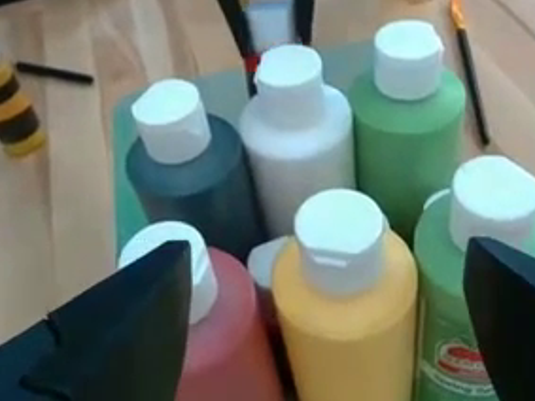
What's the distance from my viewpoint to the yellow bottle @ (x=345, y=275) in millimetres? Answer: Around 186 millimeters.
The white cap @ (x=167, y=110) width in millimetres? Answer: Around 27 millimeters.
